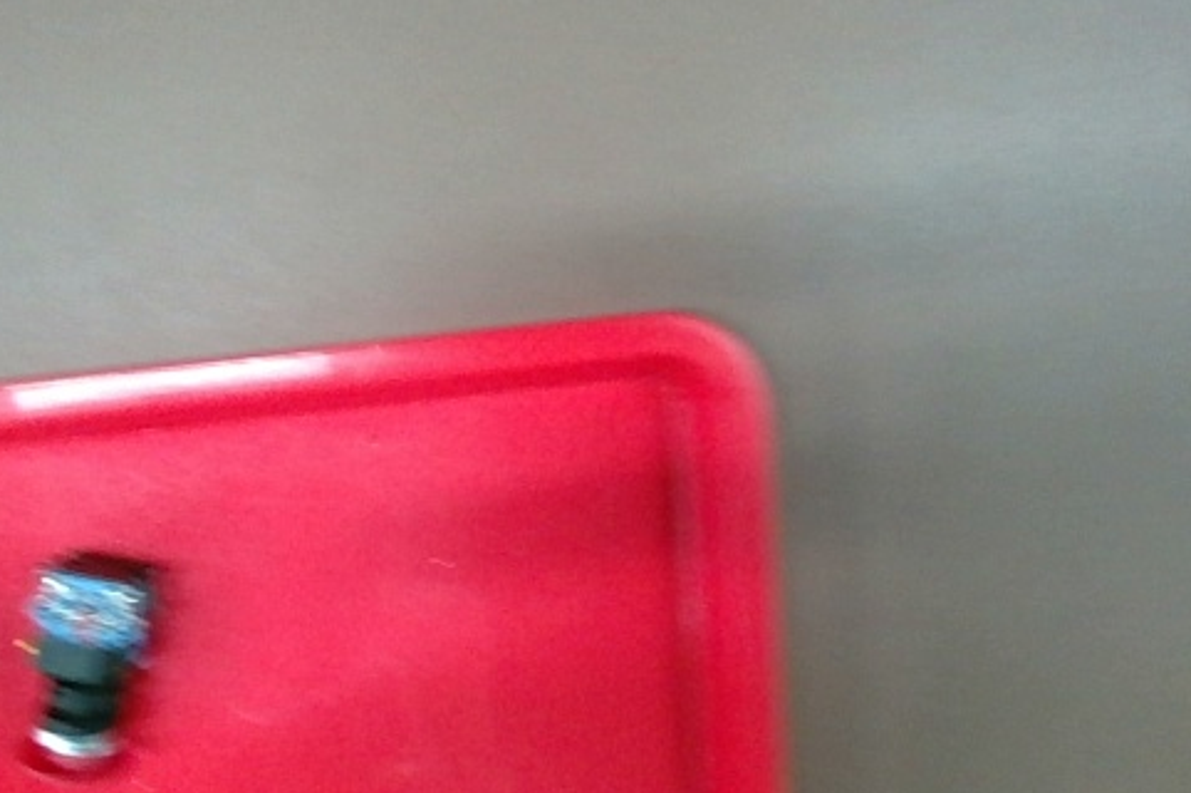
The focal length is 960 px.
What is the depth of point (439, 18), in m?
0.324
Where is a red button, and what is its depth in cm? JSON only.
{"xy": [85, 667], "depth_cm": 33.4}
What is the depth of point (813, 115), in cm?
33.9
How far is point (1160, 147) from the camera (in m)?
0.350
